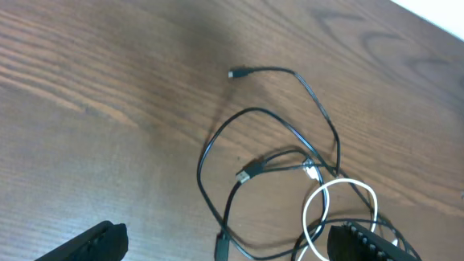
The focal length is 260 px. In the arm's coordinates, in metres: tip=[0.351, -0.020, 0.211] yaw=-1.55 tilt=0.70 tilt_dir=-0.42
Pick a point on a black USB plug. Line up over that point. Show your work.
Black USB plug: at (222, 241)
Where the gripper would land: (164, 202)
Offset right in the image ~ 0.070 m
Offset up in the image ~ -0.046 m
Image right, in the arm's axes = (cos(yaw), sin(yaw)) = (cos(-1.55), sin(-1.55)) = (0.021, -1.000)
Image up, in the arm's axes = (-sin(yaw), cos(yaw)) = (1.000, 0.021)
Move = offset right * image right + offset up * image up = 0.070 * (0.021, -1.000) + (-0.046) * (1.000, 0.021) = (-0.045, -0.071) m
Target = tip + move = (0.351, -0.020) + (-0.045, -0.071) = (0.306, -0.091) m
Distance to move = sqrt((-0.045)**2 + (-0.071)**2) = 0.084 m
Lined up before moving (within 0.02 m)? 0.084 >= 0.02, so no
